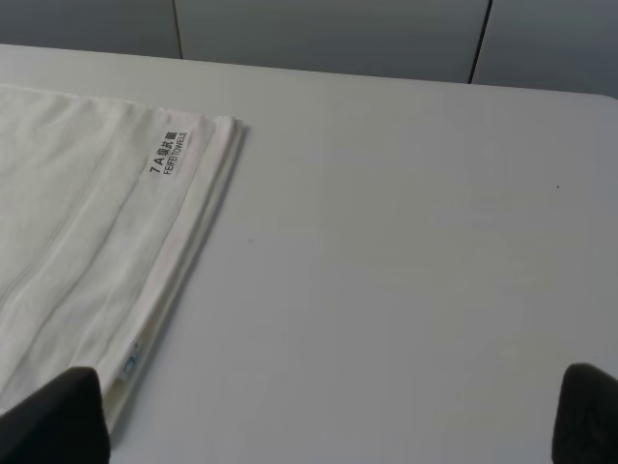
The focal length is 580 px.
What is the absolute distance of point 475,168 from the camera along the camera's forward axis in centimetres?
55.5

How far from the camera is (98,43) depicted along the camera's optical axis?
0.742m

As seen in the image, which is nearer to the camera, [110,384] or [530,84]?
[110,384]

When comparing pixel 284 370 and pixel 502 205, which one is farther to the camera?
pixel 502 205

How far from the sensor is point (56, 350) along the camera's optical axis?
16.23 inches

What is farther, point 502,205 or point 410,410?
point 502,205

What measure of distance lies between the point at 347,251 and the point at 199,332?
13.7cm

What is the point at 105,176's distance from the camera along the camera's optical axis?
20.91 inches

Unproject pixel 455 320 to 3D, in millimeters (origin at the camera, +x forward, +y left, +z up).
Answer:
(440, -112, -63)

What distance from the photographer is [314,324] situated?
1.427ft

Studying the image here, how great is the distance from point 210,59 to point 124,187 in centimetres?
28.2

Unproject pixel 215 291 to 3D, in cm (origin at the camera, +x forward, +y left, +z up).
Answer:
(45.3, 7.1, -4.3)

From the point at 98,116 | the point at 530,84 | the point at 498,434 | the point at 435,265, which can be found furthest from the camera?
the point at 530,84

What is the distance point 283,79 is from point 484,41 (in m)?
0.245

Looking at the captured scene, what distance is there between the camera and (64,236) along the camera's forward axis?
48.4 cm

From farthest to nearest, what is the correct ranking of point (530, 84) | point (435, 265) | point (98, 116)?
point (530, 84)
point (98, 116)
point (435, 265)

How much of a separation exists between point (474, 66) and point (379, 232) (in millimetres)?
329

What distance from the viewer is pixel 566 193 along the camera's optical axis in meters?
0.536

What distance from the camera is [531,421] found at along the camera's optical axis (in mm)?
388

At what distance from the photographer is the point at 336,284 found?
0.460 metres

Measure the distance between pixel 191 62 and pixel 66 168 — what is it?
7.97 inches

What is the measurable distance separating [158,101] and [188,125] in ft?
0.174

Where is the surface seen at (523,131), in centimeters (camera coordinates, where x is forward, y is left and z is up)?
(59.4, -22.0, 10.5)
